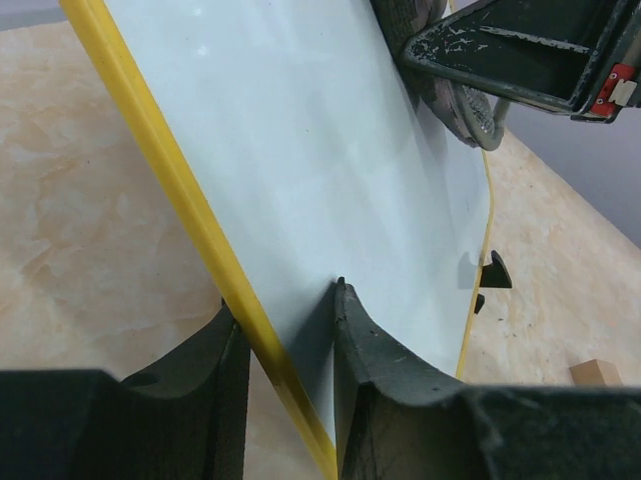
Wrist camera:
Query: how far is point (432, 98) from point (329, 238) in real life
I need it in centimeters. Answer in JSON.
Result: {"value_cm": 12.9}
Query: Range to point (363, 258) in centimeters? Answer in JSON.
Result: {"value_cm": 16.9}
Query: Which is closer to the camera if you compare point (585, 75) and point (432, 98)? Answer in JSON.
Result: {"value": "point (585, 75)"}
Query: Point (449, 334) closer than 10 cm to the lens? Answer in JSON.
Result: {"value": false}
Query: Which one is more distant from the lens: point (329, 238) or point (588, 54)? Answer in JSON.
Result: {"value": "point (588, 54)"}
